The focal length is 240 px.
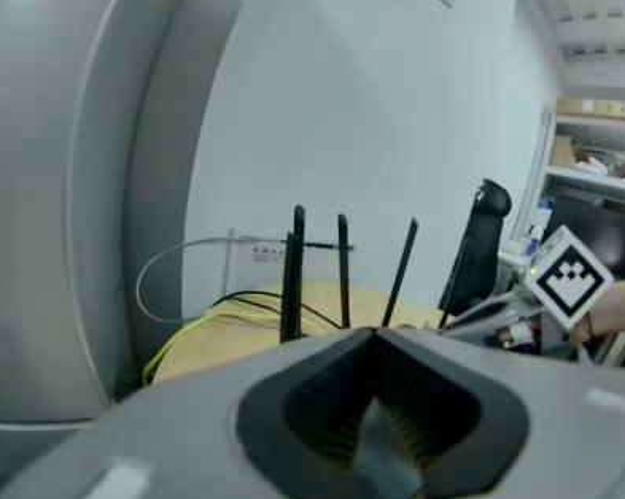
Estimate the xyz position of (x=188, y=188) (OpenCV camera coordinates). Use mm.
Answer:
(-242, -111, 440)

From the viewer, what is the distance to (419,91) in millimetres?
493

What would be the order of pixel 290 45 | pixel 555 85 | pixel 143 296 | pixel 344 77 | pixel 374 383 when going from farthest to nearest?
pixel 555 85, pixel 143 296, pixel 344 77, pixel 290 45, pixel 374 383

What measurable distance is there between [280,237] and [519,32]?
6.097 feet

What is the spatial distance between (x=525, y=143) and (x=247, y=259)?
1817 mm

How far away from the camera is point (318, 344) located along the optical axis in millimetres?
97

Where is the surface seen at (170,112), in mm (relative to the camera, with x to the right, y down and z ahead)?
(-355, -314, 496)

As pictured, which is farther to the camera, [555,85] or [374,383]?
[555,85]

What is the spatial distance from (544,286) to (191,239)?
1.815 feet

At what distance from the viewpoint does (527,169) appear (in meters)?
1.221

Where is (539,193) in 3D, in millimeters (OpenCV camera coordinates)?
(1638, -363, 1233)

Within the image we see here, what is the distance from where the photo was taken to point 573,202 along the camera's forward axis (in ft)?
2.945

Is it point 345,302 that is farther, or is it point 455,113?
point 455,113

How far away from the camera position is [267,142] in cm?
44.6

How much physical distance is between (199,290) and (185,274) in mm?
47

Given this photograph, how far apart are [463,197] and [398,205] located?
0.302 m

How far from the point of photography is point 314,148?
1.574 feet

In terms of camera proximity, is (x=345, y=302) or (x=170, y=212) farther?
(x=170, y=212)

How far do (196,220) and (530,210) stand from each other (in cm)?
201.5

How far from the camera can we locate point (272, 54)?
14.67 inches

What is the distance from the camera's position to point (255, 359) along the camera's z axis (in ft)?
0.287

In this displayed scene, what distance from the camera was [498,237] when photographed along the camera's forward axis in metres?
1.026

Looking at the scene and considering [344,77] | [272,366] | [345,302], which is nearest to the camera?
[272,366]
